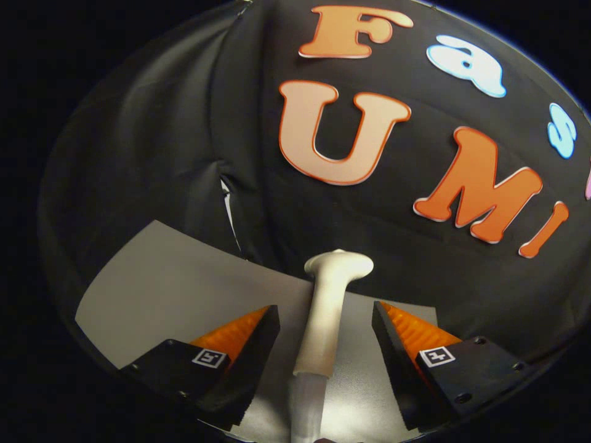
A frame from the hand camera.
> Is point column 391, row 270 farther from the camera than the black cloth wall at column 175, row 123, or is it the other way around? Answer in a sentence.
Between point column 391, row 270 and the black cloth wall at column 175, row 123, the greater distance from the camera belongs to point column 391, row 270.
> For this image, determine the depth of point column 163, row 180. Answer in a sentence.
In this image, the depth of point column 163, row 180 is roughly 50.0 cm.
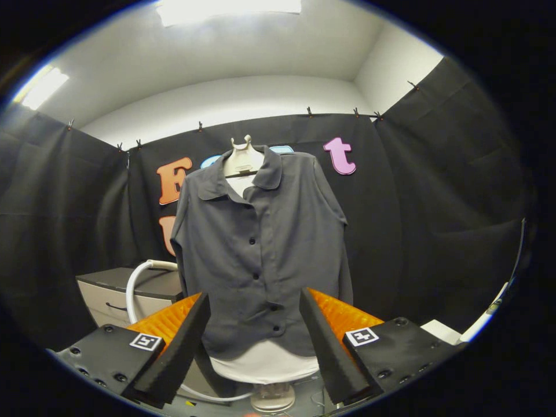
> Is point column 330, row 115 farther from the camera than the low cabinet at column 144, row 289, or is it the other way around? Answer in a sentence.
Between point column 330, row 115 and the low cabinet at column 144, row 289, the greater distance from the camera belongs to point column 330, row 115.
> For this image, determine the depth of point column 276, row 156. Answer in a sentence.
In this image, the depth of point column 276, row 156 is roughly 49.3 cm.
